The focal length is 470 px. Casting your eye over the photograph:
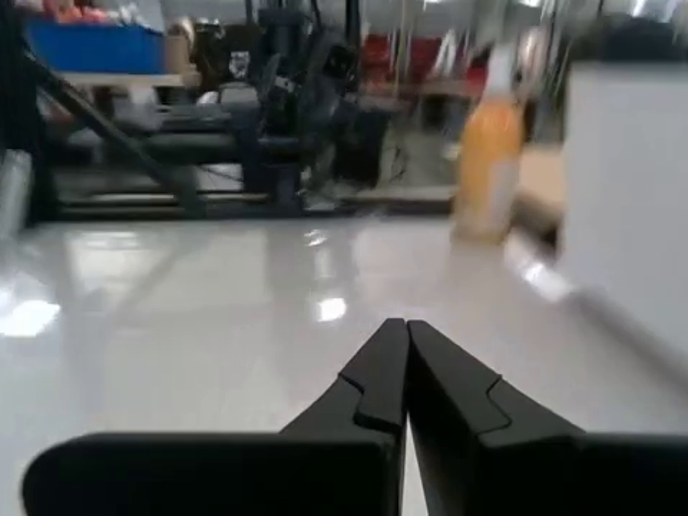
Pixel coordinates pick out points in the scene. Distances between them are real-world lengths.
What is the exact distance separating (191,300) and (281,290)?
8.9 centimetres

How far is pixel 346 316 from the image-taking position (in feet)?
1.434

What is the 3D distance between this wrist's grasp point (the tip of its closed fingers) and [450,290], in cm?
39.2

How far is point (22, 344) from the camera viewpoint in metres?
0.389

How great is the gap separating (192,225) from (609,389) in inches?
21.03

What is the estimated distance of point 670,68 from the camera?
0.981 ft

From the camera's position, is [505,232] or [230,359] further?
[505,232]

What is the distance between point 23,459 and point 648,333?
1.468 feet

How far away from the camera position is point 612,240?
39.1 cm

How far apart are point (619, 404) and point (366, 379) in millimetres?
328

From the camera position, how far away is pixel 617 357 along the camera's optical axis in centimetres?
37.7

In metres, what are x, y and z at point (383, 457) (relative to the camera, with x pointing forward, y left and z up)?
(0.034, -0.003, -0.015)

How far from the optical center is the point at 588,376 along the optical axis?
1.164 feet

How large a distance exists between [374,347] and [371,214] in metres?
0.629

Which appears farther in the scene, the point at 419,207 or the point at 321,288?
the point at 419,207

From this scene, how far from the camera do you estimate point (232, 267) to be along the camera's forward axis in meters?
0.531

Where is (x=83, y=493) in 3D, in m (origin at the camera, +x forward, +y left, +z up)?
(0.036, 0.020, -0.018)

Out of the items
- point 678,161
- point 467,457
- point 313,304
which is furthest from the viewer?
point 313,304

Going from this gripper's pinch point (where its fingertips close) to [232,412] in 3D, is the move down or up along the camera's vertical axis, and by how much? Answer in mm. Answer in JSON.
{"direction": "down", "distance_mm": 86}

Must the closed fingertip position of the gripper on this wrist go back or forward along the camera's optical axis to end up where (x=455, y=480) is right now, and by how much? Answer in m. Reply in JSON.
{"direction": "back", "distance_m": 0.041}

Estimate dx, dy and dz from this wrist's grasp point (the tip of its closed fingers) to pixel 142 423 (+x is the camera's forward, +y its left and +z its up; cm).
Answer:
(19.8, 14.6, -9.0)

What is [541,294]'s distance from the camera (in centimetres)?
48.3

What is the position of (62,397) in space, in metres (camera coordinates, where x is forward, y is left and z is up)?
(0.330, 0.198, -0.098)

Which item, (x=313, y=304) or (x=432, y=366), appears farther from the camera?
(x=313, y=304)

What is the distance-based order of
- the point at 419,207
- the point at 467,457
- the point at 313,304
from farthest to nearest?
1. the point at 419,207
2. the point at 313,304
3. the point at 467,457

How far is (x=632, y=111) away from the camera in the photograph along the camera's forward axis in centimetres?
34.0

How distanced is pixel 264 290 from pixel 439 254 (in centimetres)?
22.5
